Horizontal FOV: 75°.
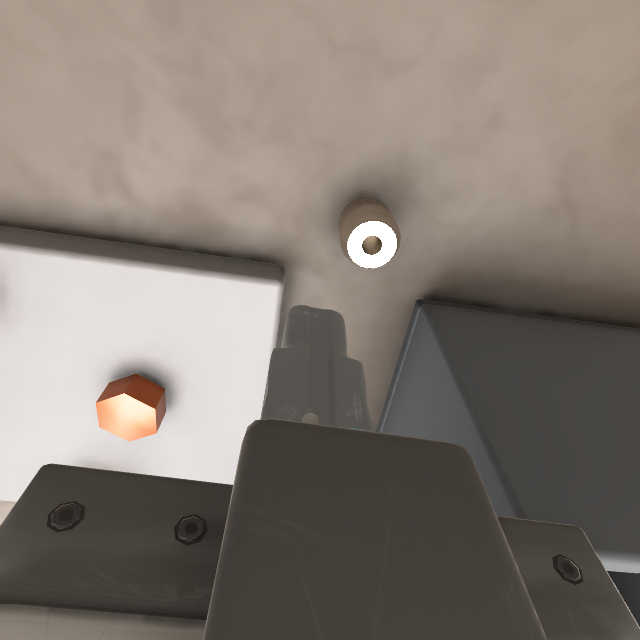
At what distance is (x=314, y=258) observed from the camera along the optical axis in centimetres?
24.2

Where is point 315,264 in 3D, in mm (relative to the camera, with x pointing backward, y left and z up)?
(-244, 3, 32)

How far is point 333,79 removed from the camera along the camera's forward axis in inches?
7.74

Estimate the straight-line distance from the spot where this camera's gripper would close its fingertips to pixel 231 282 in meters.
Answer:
0.081

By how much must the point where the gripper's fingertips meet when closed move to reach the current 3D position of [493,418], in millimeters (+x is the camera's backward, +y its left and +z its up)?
(-5, -71, -31)

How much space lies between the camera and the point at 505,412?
0.548 ft

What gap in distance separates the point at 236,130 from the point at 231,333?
0.348 ft

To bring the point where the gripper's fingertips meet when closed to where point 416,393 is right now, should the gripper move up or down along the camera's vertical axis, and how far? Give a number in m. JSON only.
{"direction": "down", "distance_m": 0.033}

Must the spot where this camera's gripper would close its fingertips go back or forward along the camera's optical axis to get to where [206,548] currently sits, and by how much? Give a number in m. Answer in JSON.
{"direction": "back", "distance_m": 0.098}

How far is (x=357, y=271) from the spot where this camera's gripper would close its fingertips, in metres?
0.099

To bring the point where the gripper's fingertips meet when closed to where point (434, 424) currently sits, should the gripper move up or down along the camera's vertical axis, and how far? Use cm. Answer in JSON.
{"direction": "down", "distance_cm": 4.3}

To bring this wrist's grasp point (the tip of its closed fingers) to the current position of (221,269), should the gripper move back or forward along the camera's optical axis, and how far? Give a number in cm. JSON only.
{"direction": "forward", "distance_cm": 6.5}

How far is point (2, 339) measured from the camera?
9.35 inches

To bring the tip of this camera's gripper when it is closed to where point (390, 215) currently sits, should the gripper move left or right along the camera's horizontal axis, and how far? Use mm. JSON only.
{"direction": "right", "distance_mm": 38}

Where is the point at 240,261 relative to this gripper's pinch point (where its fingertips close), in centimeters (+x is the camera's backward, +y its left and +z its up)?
(-7.8, 4.1, 4.0)

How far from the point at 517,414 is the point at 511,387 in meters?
0.018

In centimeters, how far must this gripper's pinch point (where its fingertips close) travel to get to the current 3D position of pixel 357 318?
10.9

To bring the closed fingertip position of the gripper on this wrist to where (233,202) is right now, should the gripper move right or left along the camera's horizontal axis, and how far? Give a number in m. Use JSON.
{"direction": "left", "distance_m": 0.043}

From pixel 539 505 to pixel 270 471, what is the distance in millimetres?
118

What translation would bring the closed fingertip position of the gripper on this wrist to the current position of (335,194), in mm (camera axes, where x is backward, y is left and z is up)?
(-66, -12, 74)
